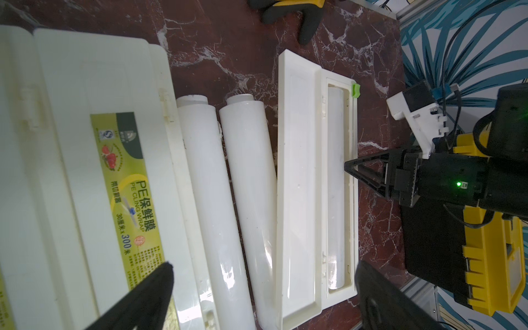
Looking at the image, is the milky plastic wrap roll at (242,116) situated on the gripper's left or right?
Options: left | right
left
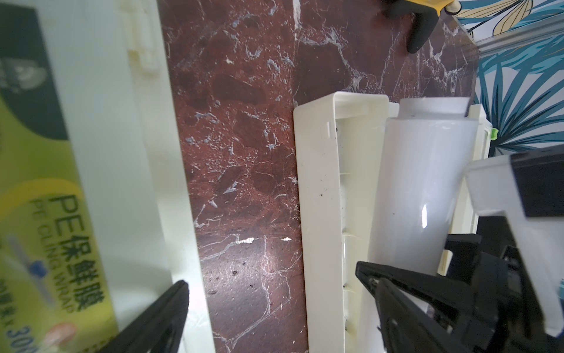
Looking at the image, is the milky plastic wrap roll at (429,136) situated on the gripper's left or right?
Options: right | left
right
